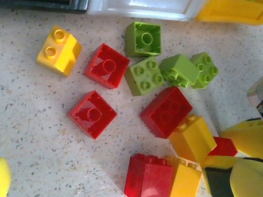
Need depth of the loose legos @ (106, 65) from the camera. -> Around 20.9 cm
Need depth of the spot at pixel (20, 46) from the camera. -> Around 19.2 cm
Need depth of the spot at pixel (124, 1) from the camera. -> Around 19.9 cm
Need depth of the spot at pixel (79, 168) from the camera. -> Around 21.2 cm
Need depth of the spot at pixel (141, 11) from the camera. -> Around 21.3 cm
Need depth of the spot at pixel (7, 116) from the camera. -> Around 18.5 cm
